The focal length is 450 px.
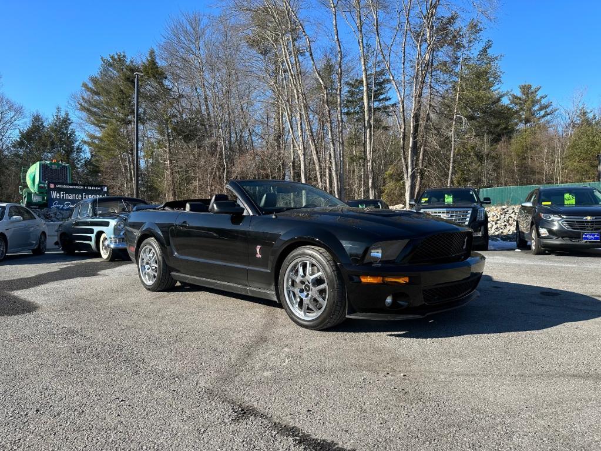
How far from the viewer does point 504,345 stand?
369 cm

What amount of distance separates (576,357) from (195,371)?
9.32 feet

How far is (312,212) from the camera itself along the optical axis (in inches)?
185

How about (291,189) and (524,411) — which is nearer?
(524,411)

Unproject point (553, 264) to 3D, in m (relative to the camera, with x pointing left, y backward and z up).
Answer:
(-4.78, -8.50, -0.73)

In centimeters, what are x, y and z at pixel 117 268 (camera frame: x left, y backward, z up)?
(360, -888, -85)

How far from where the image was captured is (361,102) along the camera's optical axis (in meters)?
40.4

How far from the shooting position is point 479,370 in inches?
124

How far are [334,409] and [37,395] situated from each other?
1882 millimetres

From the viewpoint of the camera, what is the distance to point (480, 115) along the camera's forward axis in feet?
129

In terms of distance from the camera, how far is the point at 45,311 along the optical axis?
5.14m

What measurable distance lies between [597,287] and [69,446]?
644 centimetres

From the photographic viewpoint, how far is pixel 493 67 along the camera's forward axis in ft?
116

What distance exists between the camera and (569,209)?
965 cm

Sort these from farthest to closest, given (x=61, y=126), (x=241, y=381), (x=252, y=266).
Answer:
(x=61, y=126), (x=252, y=266), (x=241, y=381)

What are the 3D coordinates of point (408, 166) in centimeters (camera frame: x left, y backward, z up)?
(-573, -2398, 313)

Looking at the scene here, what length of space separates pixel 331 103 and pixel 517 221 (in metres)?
20.6

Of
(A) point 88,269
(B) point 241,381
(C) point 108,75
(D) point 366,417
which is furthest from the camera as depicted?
(C) point 108,75

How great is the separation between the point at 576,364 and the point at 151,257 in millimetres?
5074

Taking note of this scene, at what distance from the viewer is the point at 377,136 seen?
45.1 metres

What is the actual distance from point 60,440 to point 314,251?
2.43 m

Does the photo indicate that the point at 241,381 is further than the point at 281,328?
No

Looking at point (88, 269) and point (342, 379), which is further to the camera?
point (88, 269)
